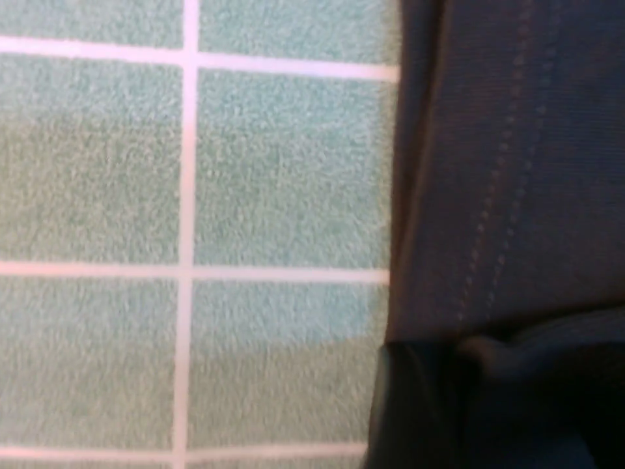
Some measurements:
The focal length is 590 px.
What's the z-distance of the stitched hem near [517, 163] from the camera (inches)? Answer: 4.5 inches.
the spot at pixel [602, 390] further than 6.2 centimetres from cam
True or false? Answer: True.
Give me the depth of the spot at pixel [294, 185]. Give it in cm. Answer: 11.1 centimetres.
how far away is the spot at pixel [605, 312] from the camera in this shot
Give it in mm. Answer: 121 millimetres.
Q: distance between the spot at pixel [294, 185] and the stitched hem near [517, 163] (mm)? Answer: 42 millimetres.
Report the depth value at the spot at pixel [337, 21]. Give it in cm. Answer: 10.5 centimetres.
